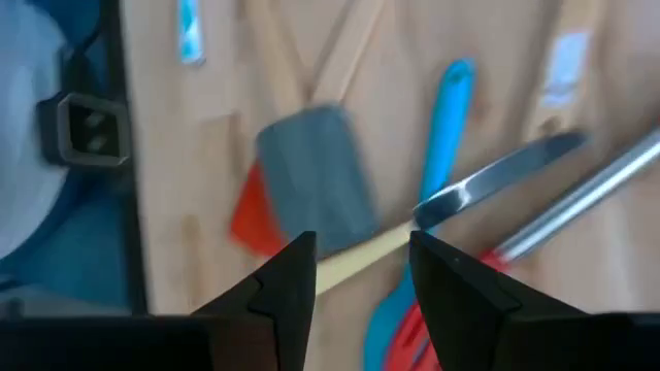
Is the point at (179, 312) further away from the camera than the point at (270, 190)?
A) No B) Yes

B)

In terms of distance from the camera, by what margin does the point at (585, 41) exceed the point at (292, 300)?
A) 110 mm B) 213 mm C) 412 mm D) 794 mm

A)

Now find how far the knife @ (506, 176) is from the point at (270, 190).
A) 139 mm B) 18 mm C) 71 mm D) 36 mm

A)

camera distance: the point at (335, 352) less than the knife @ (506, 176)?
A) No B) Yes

A)

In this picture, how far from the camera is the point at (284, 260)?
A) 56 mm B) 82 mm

B)

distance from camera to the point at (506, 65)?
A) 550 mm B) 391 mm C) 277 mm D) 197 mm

D)

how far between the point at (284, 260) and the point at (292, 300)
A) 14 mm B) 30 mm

A)

